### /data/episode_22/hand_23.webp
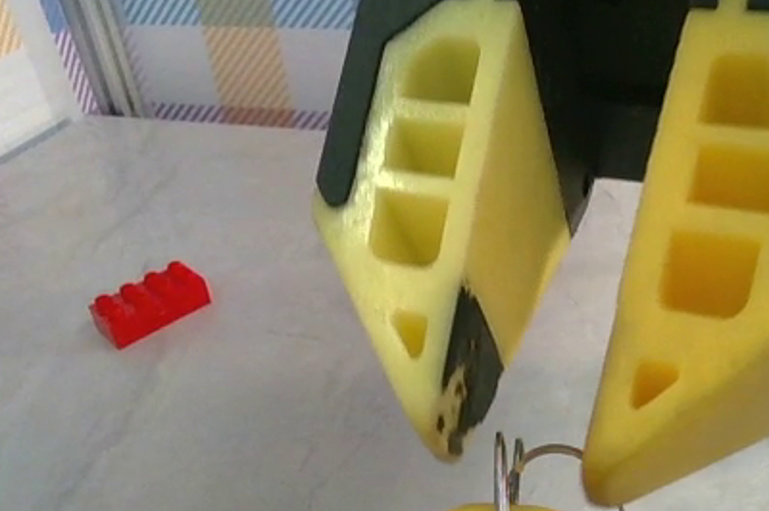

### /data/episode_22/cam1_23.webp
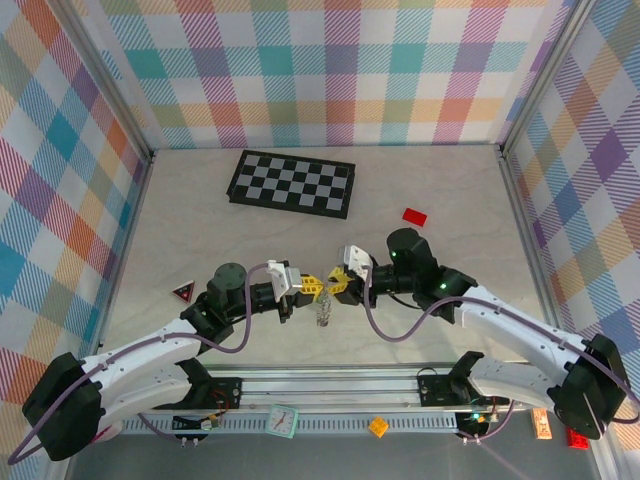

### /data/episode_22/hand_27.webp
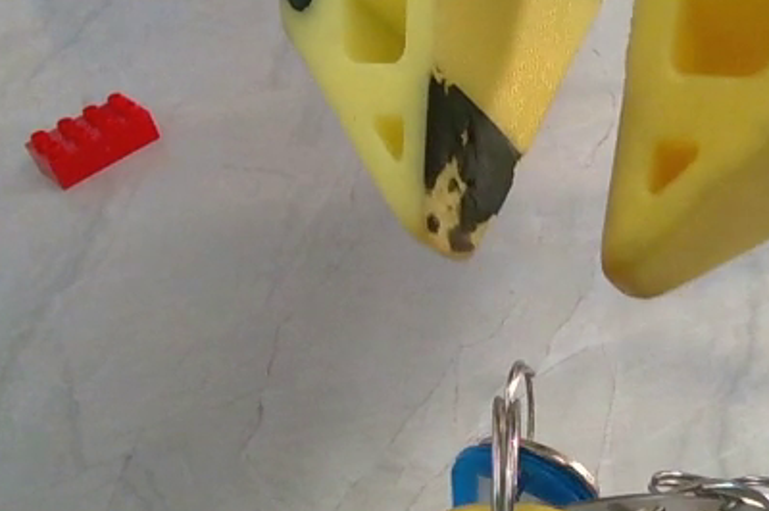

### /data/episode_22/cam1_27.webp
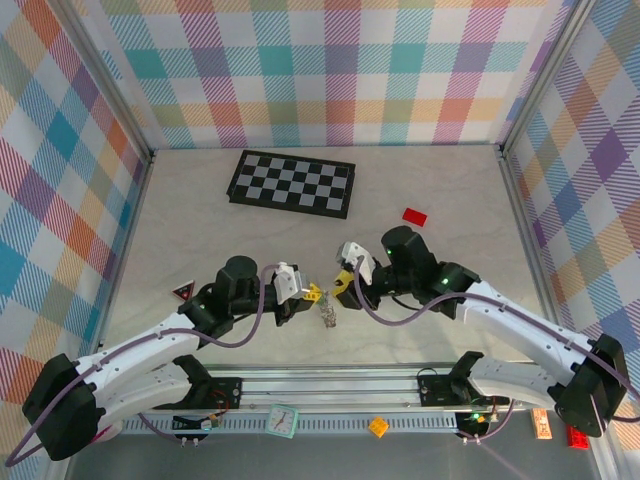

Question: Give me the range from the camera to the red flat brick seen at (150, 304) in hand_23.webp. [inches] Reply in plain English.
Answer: It's roughly 18.3 inches from the lens.

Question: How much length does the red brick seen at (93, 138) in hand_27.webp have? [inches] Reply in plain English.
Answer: Approximately 2.6 inches.

